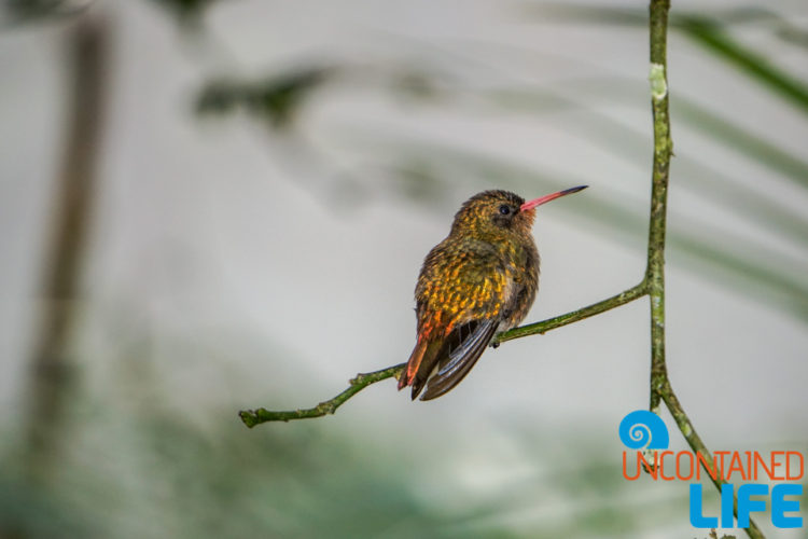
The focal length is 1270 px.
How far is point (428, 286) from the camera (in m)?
0.461
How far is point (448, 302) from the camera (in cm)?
45.1
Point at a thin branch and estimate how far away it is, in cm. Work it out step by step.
Location: (396, 369)
Edges: (245, 424), (645, 288)
Apparent size = √((645 - 245)² + (424 - 288)²) = 422 px
Physical size ≈ 11.9 cm
Depth = focal length · physical size / apparent size = 1270 · 11.9 / 422 = 35.8 cm
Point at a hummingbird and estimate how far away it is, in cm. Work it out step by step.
Location: (474, 287)
Edges: (414, 399), (519, 196)
Apparent size = √((519 - 414)² + (399 - 196)²) = 229 px
Physical size ≈ 8.3 cm
Depth = focal length · physical size / apparent size = 1270 · 8.3 / 229 = 46.0 cm
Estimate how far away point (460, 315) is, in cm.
44.7
